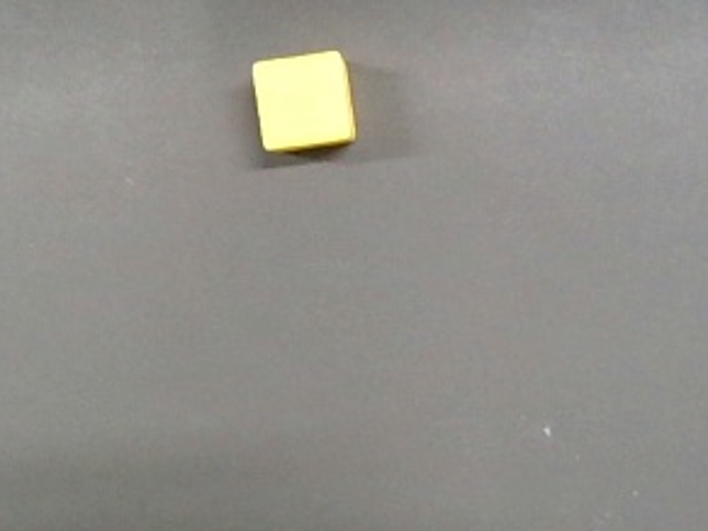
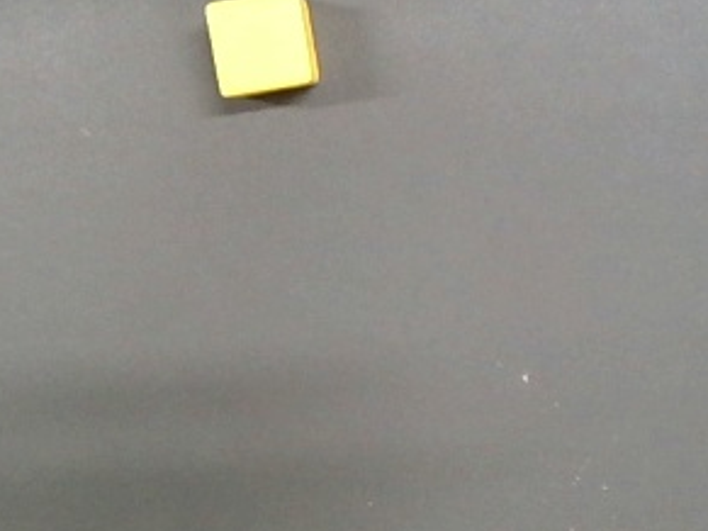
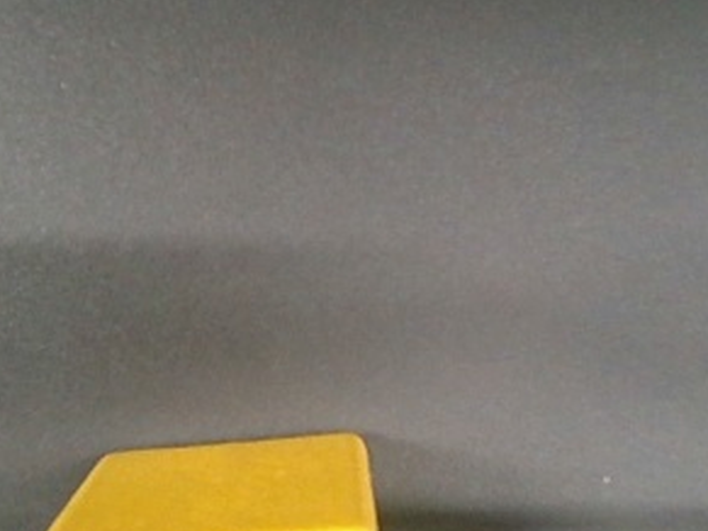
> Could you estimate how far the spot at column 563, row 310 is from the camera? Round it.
17 centimeters
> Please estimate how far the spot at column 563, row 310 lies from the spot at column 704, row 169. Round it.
4 centimeters
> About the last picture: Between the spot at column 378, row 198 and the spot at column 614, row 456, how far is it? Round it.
6 centimeters
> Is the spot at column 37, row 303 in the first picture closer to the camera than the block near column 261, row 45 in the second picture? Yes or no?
no
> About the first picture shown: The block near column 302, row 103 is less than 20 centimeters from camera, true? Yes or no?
no
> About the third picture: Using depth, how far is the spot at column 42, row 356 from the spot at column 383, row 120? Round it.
7 centimeters
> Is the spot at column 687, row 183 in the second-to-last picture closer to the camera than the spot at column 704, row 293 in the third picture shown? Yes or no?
no
